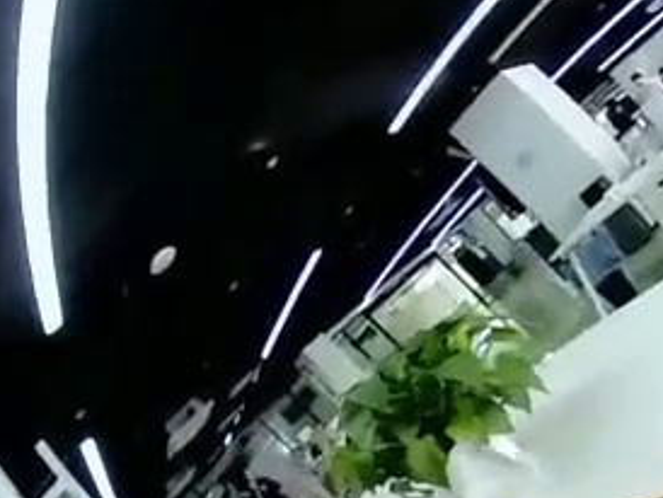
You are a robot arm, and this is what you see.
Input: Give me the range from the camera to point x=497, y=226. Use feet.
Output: 20.3 ft.
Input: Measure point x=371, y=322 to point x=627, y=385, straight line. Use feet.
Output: 18.8 ft.
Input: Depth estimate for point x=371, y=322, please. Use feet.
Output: 20.8 ft.
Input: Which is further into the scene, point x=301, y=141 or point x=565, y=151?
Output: Point x=565, y=151.
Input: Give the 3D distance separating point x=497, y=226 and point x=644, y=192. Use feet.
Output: 11.3 ft.
